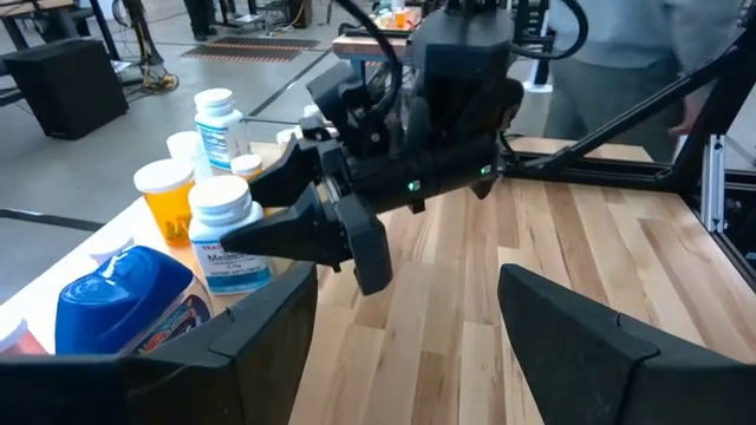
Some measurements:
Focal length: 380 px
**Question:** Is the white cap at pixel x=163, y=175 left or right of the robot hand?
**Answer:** Easy: left.

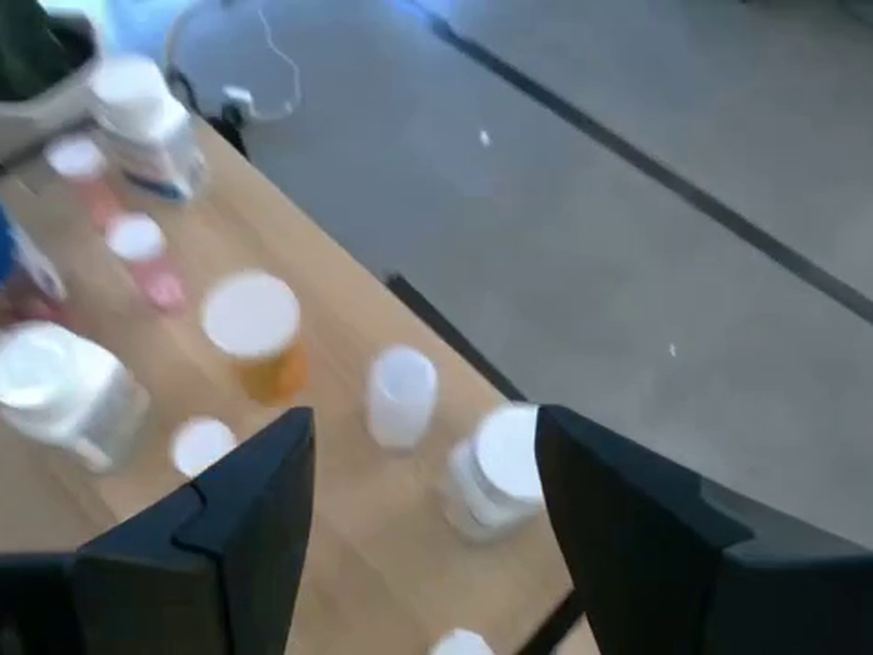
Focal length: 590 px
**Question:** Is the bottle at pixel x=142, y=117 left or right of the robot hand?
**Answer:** Easy: left.

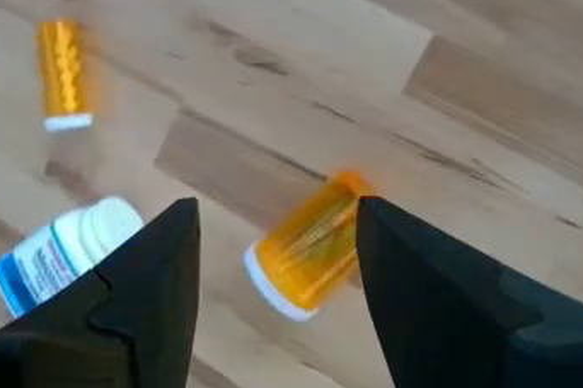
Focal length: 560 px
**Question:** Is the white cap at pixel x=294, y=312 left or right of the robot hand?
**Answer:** Easy: right.

